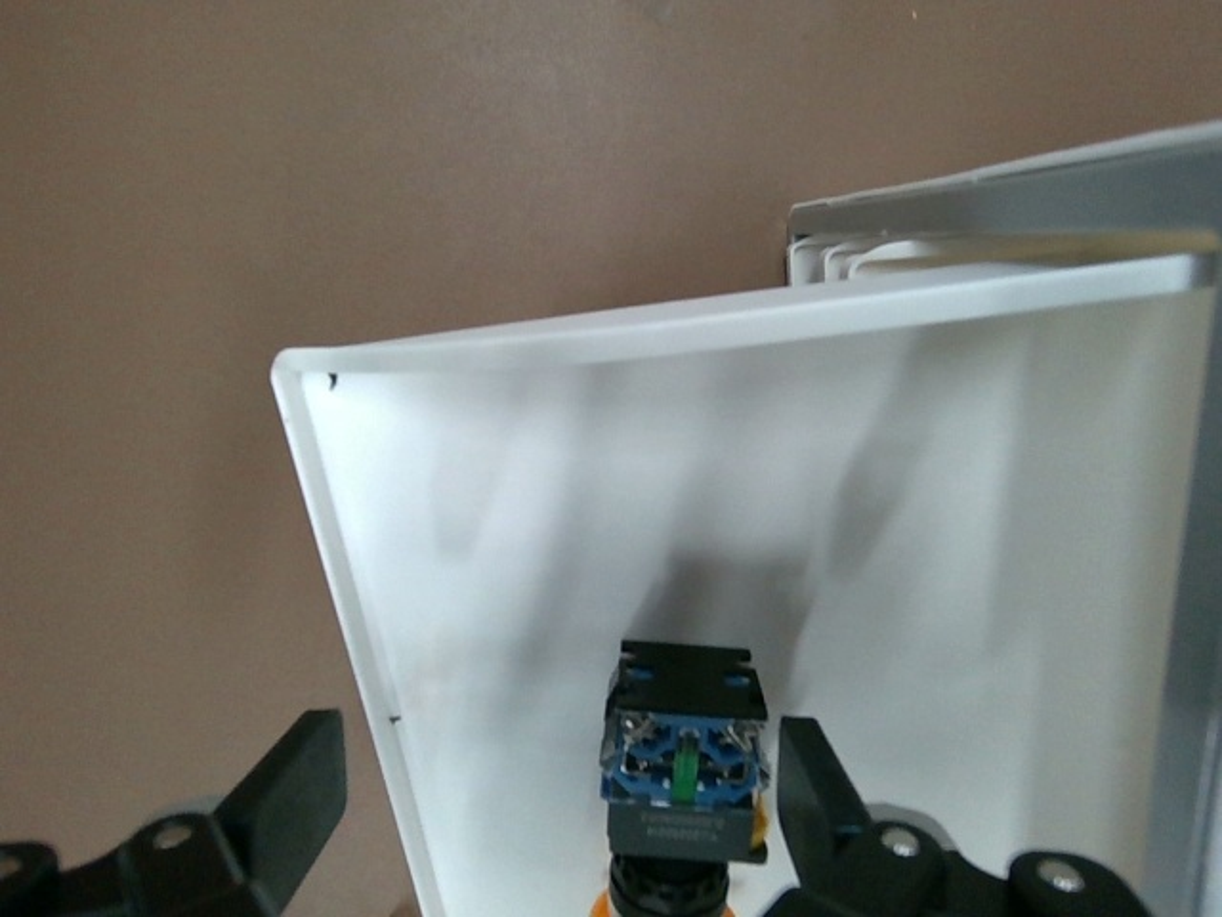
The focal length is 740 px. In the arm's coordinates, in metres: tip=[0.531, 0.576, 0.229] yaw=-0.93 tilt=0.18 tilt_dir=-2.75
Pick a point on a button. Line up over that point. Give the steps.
Button: pixel (686, 753)
Going straight down, the gripper lands at: (576, 666)
Error right in the picture ≈ 0.027 m
Error up in the picture ≈ -0.001 m
Picture right, in the arm's axes = (cos(yaw), sin(yaw)) = (cos(-0.93), sin(-0.93)) = (0.598, -0.802)
Picture up, in the arm's axes = (-sin(yaw), cos(yaw)) = (0.802, 0.598)
Move = error right × picture right + error up × picture up = 0.027 × (0.598, -0.802) + (-0.001) × (0.802, 0.598) = (0.015, -0.022) m
New position = tip + move = (0.531, 0.576) + (0.015, -0.022) = (0.546, 0.554) m
Distance to move = √(0.015² + (-0.022)²) = 0.027 m
Lined up already (within 0.02 m)? 0.027 ≥ 0.02, so no
